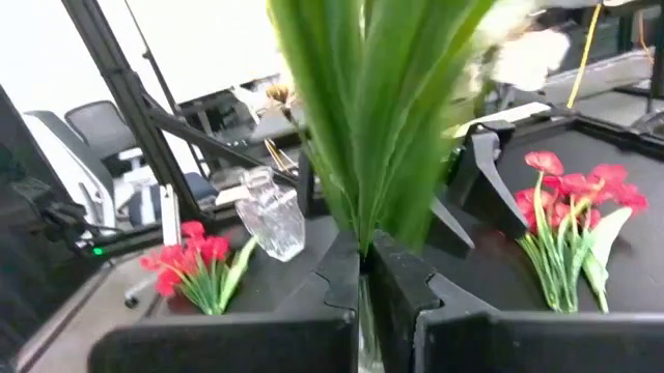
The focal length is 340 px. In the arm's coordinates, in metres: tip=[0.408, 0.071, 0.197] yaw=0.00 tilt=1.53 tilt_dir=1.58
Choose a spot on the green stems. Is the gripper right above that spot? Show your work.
Green stems: at (362, 114)
Spot straight below the gripper: (370, 242)
Error right in the picture ≈ 0.007 m (measured in the arm's xy plane; from this camera angle, the point appears left of the landing spot)
Error up in the picture ≈ 0.011 m
Picture right, in the arm's axes = (cos(yaw), sin(yaw)) = (cos(0.00), sin(0.00)) = (1.000, 0.000)
Picture up, in the arm's axes = (-sin(yaw), cos(yaw)) = (0.000, 1.000)
Move = error right × picture right + error up × picture up = 0.007 × (1.000, 0.000) + 0.011 × (0.000, 1.000) = (0.007, 0.011) m
Goal = tip + move = (0.408, 0.071) + (0.007, 0.011) = (0.415, 0.082) m
Distance to move = √(0.007² + 0.011²) = 0.013 m
Lined up (within 0.02 m)? 0.013 < 0.02, so yes
